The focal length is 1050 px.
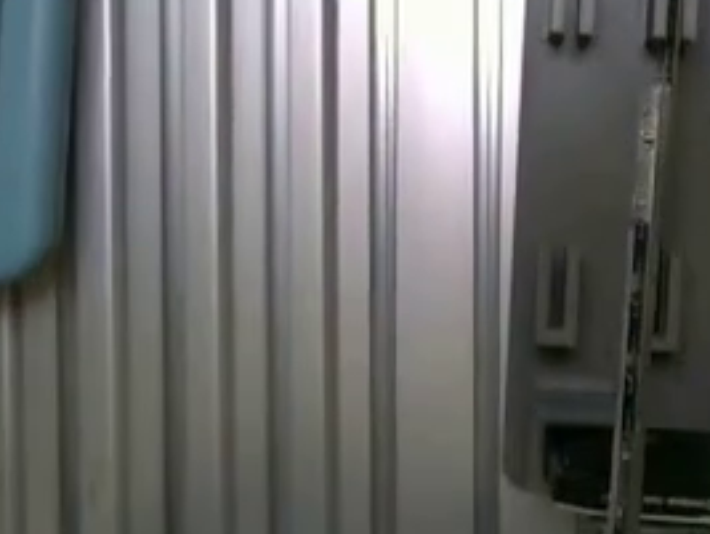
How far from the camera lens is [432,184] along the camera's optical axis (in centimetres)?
39.8

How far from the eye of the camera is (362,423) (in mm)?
410

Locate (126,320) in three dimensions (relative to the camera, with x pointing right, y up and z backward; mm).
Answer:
(-84, -20, -418)

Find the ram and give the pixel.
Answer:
(636, 341)

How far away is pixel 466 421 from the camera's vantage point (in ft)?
1.32

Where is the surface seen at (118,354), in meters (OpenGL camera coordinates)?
(-0.088, -0.033, -0.419)

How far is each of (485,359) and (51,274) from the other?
0.17 meters

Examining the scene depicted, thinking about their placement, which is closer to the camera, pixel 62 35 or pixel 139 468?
pixel 62 35

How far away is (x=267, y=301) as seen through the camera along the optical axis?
16.15 inches

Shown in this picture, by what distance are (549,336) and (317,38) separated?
14.2 centimetres

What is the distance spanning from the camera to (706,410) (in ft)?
1.24

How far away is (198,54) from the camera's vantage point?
0.41 metres

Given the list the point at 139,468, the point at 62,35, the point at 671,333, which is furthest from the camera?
the point at 139,468

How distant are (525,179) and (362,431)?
115mm

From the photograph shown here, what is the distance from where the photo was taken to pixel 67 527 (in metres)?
0.43

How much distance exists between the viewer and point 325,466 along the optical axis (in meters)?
0.41

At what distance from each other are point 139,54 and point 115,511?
0.573 feet

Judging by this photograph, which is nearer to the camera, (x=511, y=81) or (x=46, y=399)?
(x=511, y=81)
